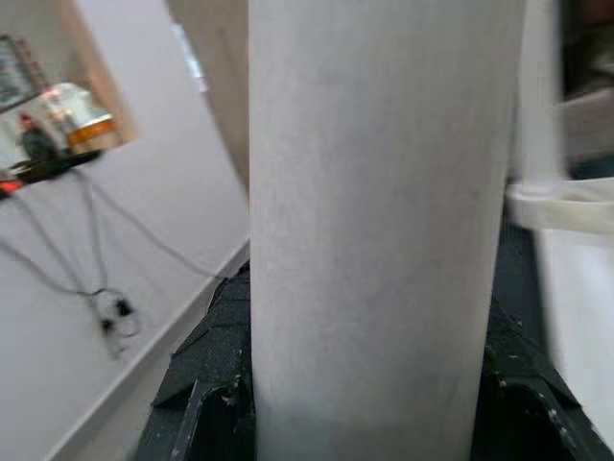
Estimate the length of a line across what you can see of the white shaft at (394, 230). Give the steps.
Actual size ≈ 3.7 cm
Edge pixels: (252, 230), (496, 230)
Size in the image = 496 − 252 = 244 px
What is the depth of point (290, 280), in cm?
5.6
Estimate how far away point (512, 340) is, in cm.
6.8
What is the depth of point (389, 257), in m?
0.053
